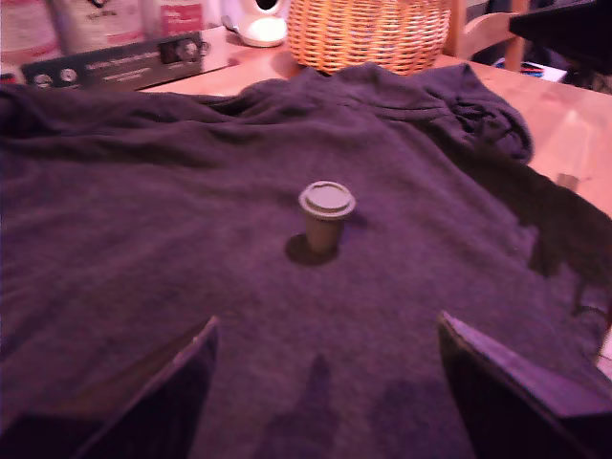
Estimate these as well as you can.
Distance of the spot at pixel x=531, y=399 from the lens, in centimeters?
Around 8.0 centimeters
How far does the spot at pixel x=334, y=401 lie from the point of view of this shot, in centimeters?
Around 20.8 centimeters
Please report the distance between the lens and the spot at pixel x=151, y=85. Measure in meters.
Around 0.530 meters
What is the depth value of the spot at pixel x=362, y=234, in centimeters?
Around 31.1 centimeters
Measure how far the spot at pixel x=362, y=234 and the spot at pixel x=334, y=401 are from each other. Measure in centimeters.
Around 13.3 centimeters
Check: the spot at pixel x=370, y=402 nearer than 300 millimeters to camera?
Yes
